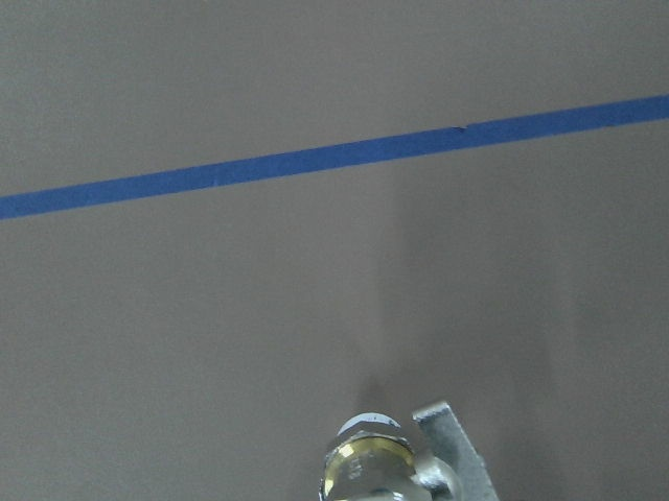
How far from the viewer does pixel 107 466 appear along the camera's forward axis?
0.741ft

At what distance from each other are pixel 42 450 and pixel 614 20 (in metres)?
0.322

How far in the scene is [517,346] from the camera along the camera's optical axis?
0.215 m

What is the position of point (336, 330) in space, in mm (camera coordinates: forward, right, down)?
(218, 1, 35)

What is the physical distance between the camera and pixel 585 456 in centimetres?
21.7

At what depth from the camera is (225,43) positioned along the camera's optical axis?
214mm

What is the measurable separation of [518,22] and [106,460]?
27.1 centimetres

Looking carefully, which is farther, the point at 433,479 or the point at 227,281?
the point at 227,281

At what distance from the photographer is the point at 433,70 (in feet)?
0.693

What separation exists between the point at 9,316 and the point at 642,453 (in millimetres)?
294

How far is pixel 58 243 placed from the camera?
222mm

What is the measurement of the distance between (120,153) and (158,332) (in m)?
0.083

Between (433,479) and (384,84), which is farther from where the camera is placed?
(384,84)

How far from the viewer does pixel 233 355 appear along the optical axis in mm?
221

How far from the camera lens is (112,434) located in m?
0.225

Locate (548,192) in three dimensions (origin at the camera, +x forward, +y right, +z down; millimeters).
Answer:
(212, 93, -26)

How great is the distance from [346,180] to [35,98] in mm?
146

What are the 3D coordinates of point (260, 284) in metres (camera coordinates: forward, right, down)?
(0.219, -0.033, 0.014)

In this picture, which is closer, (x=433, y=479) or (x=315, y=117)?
(x=433, y=479)

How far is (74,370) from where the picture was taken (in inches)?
8.83

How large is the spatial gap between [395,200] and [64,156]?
0.151 m
